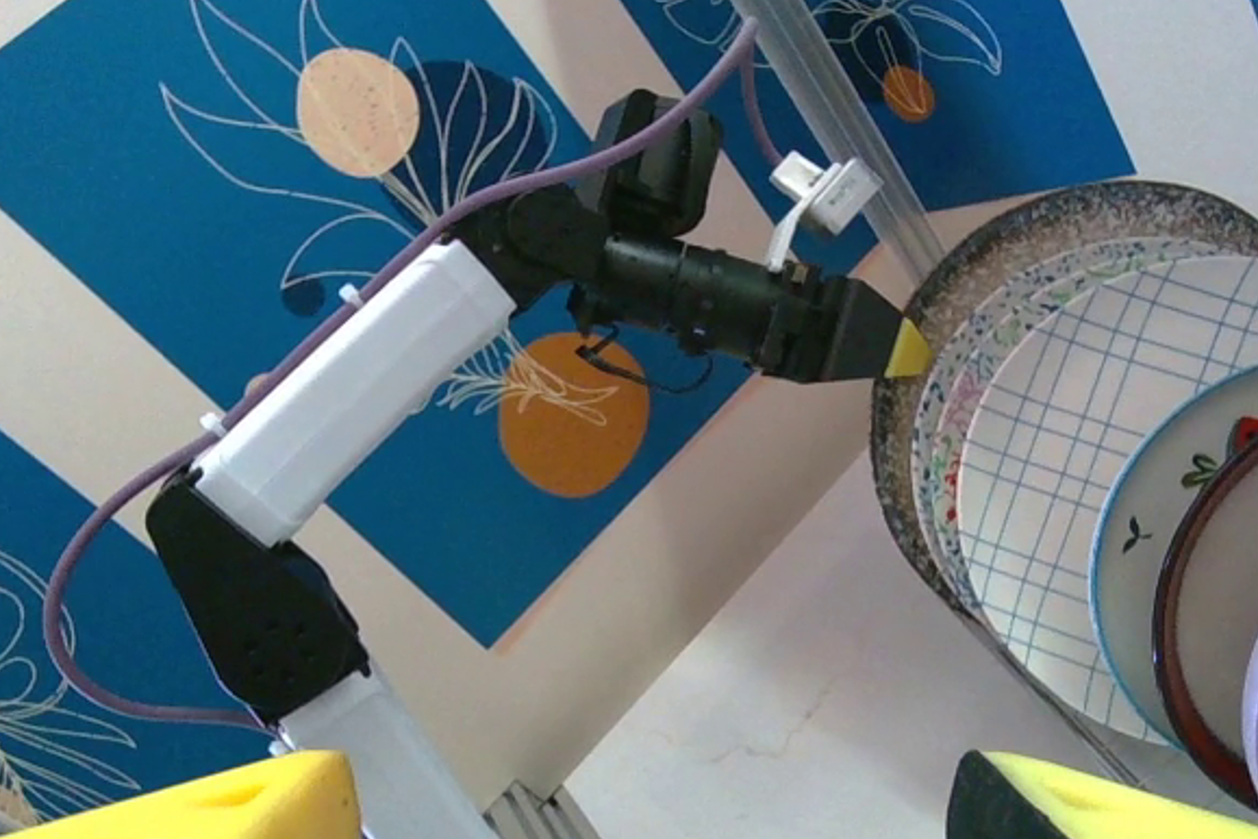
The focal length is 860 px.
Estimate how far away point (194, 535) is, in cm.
40.6
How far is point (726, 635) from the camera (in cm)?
83.4
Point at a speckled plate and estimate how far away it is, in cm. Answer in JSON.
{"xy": [1067, 218], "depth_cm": 48.5}
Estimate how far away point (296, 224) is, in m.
0.717
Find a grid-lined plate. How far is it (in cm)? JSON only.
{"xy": [1159, 335], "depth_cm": 44.5}
